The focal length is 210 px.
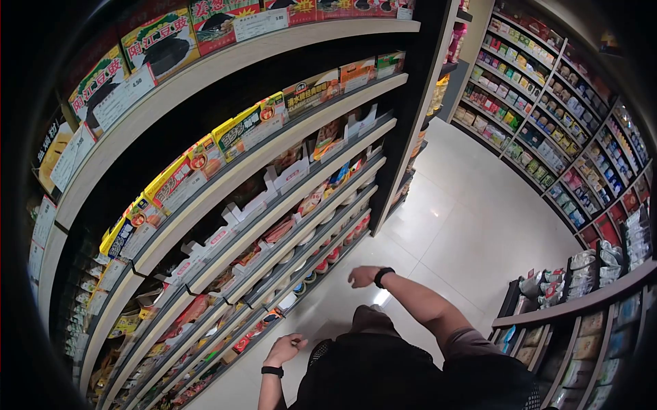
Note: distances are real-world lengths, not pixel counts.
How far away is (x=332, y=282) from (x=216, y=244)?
1.142 metres

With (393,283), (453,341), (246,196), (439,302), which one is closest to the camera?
(453,341)

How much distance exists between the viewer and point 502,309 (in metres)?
1.368

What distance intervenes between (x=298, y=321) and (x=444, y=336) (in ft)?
4.146

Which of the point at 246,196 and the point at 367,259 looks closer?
the point at 246,196

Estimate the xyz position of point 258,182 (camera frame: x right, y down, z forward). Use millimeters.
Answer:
(-211, -73, 479)

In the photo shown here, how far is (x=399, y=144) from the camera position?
849 mm

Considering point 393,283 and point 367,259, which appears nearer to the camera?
point 393,283

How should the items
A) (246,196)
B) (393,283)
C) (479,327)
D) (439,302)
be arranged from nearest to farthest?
(439,302)
(246,196)
(393,283)
(479,327)

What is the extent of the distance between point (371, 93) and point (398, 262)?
1.318 meters

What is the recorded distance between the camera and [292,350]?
0.507m

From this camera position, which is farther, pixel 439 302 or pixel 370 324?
pixel 370 324

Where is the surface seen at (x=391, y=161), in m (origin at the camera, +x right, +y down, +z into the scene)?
(0.212, -0.237, 0.964)

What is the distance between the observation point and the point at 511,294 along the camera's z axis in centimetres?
137.9

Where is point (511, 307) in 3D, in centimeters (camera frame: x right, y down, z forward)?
(144.4, 82.9, 128.9)

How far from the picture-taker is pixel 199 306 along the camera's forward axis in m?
0.482

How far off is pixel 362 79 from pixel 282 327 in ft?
4.749

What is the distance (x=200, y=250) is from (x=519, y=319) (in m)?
1.990

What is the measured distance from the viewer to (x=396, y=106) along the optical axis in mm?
715

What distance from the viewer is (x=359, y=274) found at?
635 mm

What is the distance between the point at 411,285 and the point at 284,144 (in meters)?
0.440

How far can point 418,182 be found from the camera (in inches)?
84.71

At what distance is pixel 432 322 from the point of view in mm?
402
